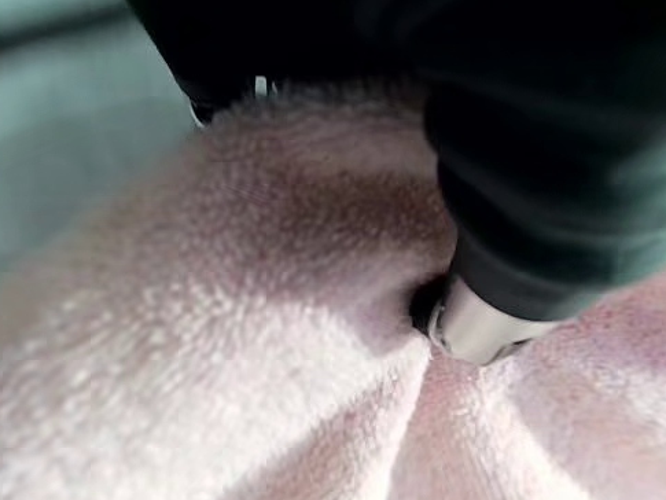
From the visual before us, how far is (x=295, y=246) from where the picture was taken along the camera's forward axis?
4.28 inches

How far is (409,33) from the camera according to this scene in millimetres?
62

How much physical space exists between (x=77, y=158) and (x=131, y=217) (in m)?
0.071

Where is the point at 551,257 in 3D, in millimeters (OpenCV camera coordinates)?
(36, 1, 69)

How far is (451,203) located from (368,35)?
32 millimetres

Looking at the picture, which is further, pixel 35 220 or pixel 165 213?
pixel 35 220

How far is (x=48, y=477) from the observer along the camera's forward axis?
0.327 feet

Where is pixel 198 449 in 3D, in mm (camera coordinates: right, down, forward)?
(-33, 50, 107)

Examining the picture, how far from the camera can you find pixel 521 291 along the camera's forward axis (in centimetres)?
7.9

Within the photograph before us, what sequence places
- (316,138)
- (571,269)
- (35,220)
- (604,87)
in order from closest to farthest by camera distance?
(604,87)
(571,269)
(316,138)
(35,220)

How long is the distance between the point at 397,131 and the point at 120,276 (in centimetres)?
8.5

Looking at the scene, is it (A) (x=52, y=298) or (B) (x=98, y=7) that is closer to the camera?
(A) (x=52, y=298)

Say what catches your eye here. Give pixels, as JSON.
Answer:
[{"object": "pink cloth", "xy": [258, 444]}]

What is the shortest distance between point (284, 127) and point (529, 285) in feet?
0.218

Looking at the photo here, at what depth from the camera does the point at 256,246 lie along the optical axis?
0.364 ft

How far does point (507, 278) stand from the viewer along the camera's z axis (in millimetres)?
79

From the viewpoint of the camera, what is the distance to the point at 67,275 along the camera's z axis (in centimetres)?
12.2

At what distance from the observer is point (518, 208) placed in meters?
0.067
